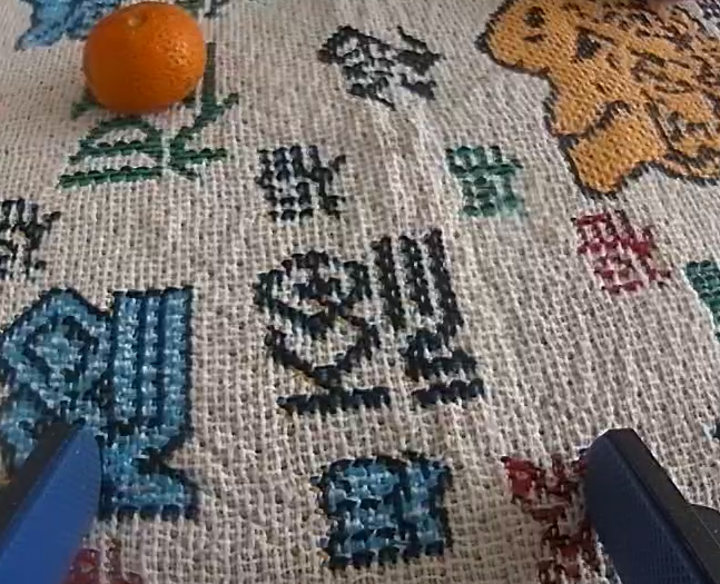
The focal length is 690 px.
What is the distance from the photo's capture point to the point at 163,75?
0.16m

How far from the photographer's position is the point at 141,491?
114mm

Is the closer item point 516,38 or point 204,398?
point 204,398

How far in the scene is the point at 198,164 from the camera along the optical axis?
159 millimetres

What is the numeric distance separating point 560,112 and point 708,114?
0.05m

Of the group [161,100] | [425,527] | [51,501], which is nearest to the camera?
[51,501]

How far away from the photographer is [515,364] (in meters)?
0.13

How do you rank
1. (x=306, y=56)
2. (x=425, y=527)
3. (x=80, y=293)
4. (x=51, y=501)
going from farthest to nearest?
(x=306, y=56) → (x=80, y=293) → (x=425, y=527) → (x=51, y=501)

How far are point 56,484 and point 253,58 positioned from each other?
131mm

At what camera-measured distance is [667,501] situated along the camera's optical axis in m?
0.09

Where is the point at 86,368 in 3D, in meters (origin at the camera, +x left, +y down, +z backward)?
(0.054, 0.016, -0.127)

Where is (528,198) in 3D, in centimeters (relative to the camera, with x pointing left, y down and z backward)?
(-3.9, -2.1, -15.6)

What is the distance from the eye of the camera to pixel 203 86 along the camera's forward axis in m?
0.18

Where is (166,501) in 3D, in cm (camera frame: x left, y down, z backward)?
(3.4, 3.7, -11.4)

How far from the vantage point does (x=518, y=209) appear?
154 millimetres

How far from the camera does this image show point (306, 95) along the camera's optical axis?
0.567 feet

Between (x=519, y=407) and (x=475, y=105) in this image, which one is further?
(x=475, y=105)

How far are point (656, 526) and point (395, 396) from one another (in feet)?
0.18

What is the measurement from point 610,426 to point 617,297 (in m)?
0.03

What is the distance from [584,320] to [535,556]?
5.1 cm

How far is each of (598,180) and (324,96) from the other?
0.07 meters

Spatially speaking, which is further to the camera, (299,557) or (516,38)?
(516,38)

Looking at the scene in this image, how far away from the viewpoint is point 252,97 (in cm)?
17.2
